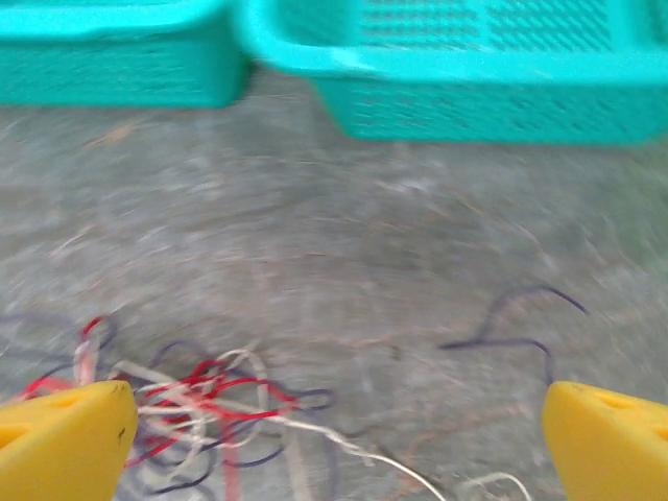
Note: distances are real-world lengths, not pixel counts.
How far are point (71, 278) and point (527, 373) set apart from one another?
271 millimetres

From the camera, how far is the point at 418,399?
0.21m

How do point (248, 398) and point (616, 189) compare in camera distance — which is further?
point (616, 189)

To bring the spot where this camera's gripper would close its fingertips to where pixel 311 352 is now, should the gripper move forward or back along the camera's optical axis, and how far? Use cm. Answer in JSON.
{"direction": "forward", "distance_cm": 13.2}

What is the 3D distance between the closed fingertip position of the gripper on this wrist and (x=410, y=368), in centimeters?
13.5

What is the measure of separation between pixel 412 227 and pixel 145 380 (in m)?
0.18

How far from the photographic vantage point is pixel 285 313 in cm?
23.4

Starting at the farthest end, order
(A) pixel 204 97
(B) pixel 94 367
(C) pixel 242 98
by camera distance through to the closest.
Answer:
(C) pixel 242 98 > (A) pixel 204 97 > (B) pixel 94 367

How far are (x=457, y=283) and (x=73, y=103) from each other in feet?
0.93

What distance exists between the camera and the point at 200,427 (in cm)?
21.7

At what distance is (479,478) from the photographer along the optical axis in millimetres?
200

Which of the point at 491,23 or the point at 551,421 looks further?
the point at 491,23

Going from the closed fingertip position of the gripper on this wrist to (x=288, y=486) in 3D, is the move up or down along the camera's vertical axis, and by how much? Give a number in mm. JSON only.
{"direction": "down", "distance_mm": 86}

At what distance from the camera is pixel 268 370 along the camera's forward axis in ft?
0.73

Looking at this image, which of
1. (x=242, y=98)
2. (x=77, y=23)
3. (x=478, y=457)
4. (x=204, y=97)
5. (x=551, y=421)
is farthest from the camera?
(x=242, y=98)

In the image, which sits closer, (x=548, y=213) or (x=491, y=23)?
(x=548, y=213)

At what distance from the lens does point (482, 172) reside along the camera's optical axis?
10.04 inches

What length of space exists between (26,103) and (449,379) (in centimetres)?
33.7

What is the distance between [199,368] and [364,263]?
0.362ft

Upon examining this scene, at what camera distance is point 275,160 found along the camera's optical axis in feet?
0.88

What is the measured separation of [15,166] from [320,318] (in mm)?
239

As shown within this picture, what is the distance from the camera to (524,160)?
0.26 metres

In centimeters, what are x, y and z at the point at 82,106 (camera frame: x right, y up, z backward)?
(-18.4, 10.1, -29.2)

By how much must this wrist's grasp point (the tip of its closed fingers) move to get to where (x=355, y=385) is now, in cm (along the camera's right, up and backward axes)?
(0.9, -3.9, -12.5)

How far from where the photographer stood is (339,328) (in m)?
0.23

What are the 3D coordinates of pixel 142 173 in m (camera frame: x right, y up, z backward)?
(-0.130, 0.049, -0.270)

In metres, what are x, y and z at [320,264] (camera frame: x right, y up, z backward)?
(-0.010, -0.010, -0.242)
